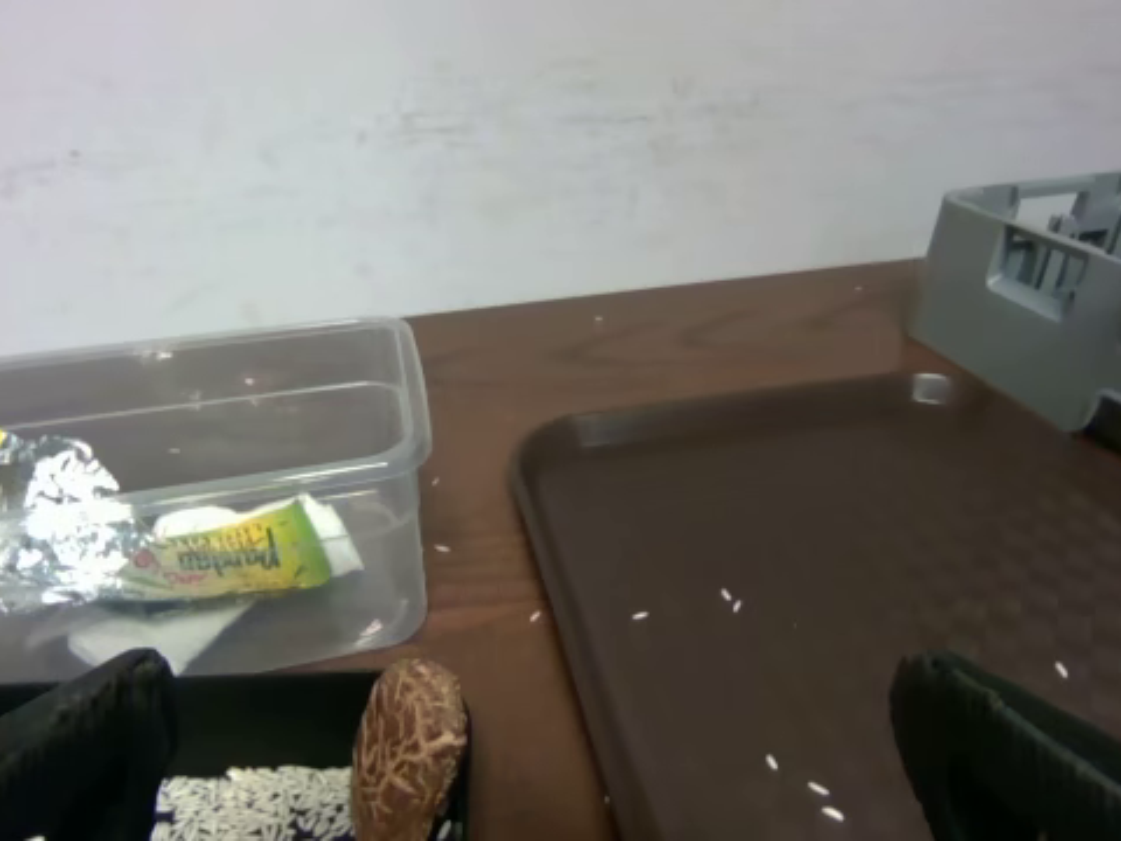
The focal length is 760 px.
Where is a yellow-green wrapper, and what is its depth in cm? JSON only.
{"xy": [232, 557], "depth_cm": 26.5}
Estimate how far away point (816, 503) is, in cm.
38.5
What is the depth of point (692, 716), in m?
0.279
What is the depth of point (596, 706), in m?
0.281
